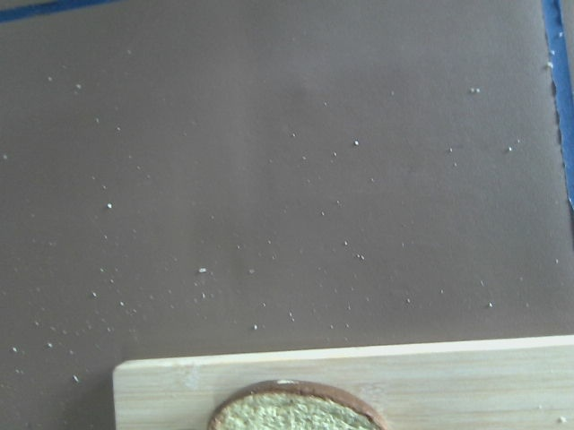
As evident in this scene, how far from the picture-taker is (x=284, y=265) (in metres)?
0.269

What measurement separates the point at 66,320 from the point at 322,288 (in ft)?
0.593

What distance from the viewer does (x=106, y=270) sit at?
0.943 ft

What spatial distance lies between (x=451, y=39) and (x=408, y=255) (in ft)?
0.453

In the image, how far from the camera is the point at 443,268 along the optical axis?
25.5 cm

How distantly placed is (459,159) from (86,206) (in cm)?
25.2

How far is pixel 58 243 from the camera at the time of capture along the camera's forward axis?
29.4 centimetres

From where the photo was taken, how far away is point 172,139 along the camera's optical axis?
0.932ft

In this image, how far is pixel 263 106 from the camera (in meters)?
0.276

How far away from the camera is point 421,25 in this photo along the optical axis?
263 mm

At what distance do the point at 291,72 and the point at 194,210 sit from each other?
113 millimetres

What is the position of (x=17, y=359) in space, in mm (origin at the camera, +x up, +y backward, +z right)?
(-105, -295, -193)

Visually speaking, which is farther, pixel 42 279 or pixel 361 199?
pixel 42 279

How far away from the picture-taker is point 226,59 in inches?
11.06

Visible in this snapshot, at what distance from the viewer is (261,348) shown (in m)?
0.269

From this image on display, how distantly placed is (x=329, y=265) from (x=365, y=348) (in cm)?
5.5

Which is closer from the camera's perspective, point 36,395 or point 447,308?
point 447,308

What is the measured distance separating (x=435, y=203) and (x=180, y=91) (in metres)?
0.184

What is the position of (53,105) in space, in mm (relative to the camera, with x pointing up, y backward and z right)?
(78, -299, -170)

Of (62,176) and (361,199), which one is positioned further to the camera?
(62,176)

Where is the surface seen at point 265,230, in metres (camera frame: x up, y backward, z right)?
(-0.011, -0.272, -0.015)
